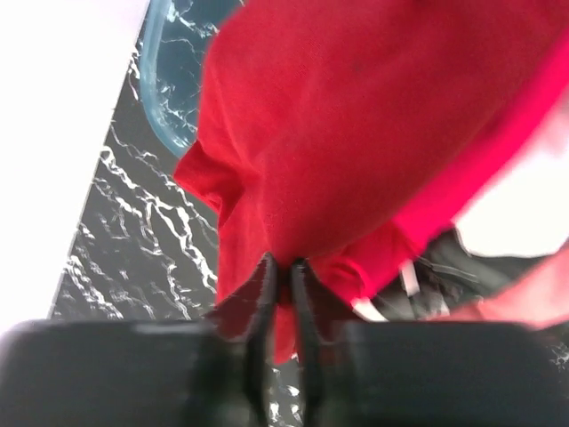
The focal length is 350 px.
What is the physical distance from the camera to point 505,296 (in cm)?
16.5

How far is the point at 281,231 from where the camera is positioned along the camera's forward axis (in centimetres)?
15.1

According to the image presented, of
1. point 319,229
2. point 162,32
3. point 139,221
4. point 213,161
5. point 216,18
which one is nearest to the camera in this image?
point 319,229

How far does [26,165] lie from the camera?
439 mm

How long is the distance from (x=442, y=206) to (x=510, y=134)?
0.040 meters

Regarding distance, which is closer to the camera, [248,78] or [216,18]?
[248,78]

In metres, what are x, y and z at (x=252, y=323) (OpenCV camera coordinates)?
(-0.008, 0.024, 0.078)

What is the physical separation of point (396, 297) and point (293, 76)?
0.129 metres

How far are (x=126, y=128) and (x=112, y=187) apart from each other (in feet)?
0.291

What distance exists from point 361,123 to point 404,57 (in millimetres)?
36

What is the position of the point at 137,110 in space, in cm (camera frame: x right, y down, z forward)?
(-19.7, -13.9, 45.3)

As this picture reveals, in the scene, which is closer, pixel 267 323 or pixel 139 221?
pixel 267 323

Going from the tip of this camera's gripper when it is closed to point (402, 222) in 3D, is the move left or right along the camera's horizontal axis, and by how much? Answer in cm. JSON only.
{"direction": "right", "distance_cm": 5.9}

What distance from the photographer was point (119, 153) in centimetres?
48.2

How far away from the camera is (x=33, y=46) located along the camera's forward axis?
367mm

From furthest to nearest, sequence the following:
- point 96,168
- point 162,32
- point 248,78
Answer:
point 96,168
point 162,32
point 248,78

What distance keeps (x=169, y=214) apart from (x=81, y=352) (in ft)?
1.413

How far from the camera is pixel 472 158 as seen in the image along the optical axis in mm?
149

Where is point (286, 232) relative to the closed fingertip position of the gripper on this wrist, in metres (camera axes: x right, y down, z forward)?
(0.001, -0.013, 0.001)

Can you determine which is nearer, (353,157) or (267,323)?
(267,323)

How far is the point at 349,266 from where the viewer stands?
17.9 centimetres

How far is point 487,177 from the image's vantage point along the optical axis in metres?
0.145

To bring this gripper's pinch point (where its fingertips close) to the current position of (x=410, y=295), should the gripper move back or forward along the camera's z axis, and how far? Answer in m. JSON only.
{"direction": "forward", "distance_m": 0.034}

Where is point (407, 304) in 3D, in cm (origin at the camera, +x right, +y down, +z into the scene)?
(6.3, 4.6, 18.4)

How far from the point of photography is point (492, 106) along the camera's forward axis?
0.476ft

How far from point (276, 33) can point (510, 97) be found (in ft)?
0.403

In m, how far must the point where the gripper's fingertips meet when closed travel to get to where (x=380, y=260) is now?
0.059
